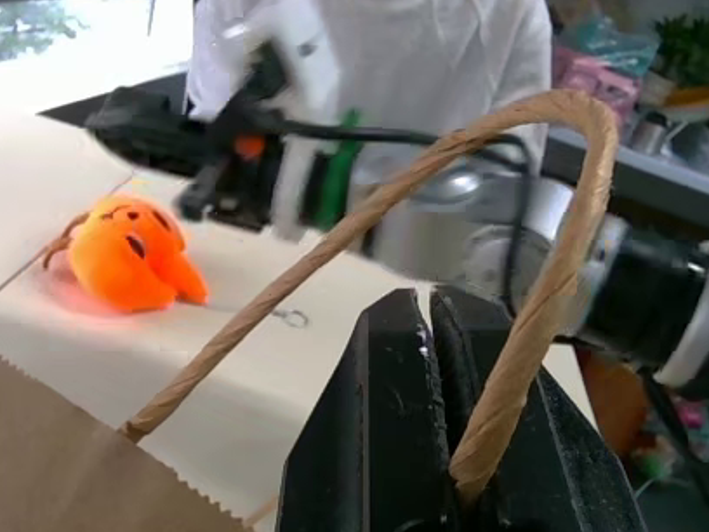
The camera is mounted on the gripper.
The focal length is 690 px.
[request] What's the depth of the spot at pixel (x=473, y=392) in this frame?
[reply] Approx. 0.067 m.
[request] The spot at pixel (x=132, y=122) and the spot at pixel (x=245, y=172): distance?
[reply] Approx. 0.066 m.
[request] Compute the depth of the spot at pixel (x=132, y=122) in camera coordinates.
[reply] Approx. 0.352 m.
